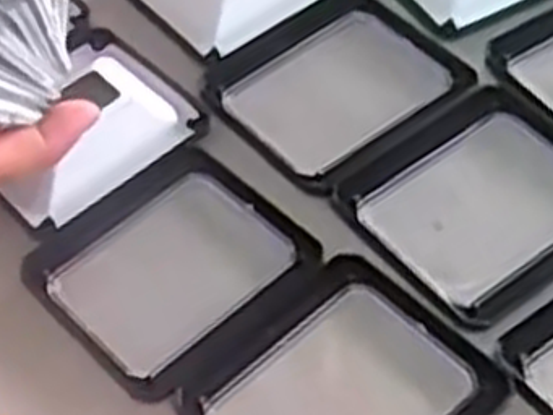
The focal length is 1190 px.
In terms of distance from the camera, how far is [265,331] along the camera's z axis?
0.386 m

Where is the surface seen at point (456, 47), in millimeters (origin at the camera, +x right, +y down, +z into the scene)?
(66, -60, 468)

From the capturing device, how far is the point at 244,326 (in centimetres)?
38.7

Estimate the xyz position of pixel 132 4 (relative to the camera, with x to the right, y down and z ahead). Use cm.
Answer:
(-5.9, -8.3, 48.4)

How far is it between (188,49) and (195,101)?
0.029m

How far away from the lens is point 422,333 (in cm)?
38.8

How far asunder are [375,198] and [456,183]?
0.096 ft

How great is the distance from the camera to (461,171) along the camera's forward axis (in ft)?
1.411

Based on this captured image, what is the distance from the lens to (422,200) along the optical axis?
1.382ft

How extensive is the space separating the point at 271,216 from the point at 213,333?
0.049 metres

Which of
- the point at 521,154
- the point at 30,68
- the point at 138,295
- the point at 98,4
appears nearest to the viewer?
the point at 30,68

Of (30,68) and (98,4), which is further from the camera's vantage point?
(98,4)

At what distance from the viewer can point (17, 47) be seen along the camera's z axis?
34.1 centimetres

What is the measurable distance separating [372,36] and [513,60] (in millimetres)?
51

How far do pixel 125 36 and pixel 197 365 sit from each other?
6.06 inches

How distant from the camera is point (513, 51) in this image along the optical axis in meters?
0.464

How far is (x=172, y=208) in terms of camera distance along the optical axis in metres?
0.411

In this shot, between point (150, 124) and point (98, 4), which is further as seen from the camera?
point (98, 4)

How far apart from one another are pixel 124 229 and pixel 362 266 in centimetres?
8.0

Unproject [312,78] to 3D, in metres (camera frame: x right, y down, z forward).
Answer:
(0.013, -0.049, 0.456)

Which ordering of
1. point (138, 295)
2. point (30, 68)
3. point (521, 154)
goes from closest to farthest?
point (30, 68) → point (138, 295) → point (521, 154)

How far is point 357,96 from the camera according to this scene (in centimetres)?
44.8
